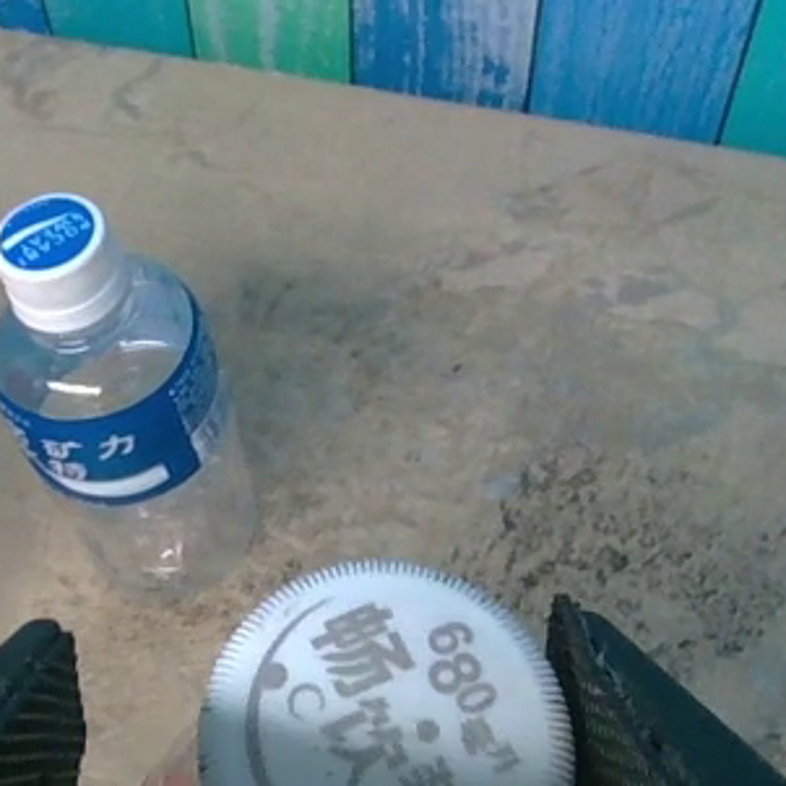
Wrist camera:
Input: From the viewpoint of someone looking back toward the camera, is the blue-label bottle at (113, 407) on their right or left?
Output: Right
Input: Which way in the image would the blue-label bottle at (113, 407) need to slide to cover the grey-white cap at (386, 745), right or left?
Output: Right
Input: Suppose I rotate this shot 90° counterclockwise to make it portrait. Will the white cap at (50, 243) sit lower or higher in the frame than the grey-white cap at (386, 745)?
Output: Lower
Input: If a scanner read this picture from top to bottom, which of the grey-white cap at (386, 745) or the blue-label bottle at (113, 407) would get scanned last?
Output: The grey-white cap
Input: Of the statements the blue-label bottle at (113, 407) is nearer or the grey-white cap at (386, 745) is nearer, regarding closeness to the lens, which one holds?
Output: The grey-white cap is nearer
